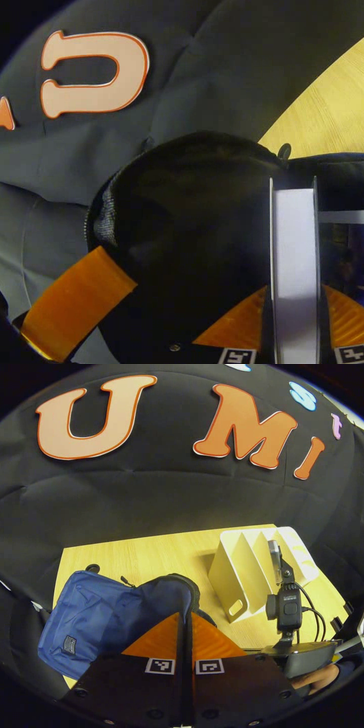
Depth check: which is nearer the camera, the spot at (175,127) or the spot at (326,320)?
It looks like the spot at (326,320) is nearer.
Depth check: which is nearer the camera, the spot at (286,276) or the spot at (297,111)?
It looks like the spot at (286,276) is nearer.
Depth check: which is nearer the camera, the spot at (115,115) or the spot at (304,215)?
It looks like the spot at (304,215) is nearer.
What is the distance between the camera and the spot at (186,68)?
Somewhere near 0.405 m.
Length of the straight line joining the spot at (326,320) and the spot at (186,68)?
roughly 0.482 m
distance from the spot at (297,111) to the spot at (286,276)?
I get 0.470 m.
